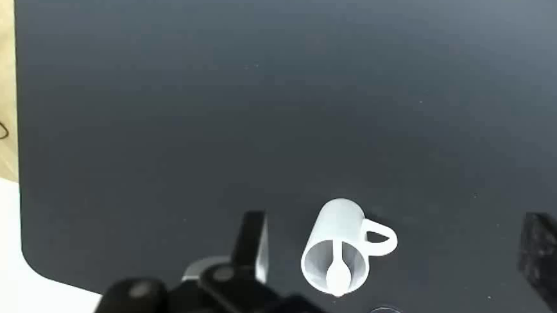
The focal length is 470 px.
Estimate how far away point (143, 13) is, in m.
0.639
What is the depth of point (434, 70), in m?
0.609
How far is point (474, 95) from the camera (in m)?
0.613
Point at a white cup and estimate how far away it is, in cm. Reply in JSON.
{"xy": [341, 229], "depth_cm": 59.9}
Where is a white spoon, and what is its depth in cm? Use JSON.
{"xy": [338, 274], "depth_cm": 61.6}
